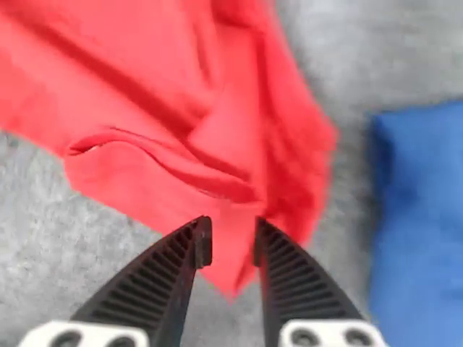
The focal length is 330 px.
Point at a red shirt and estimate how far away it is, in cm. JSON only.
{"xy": [167, 108], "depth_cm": 17.1}
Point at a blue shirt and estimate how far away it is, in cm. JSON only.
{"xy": [419, 217], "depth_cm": 18.2}
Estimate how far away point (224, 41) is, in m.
0.164
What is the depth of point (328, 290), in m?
0.091
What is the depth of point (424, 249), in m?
0.187
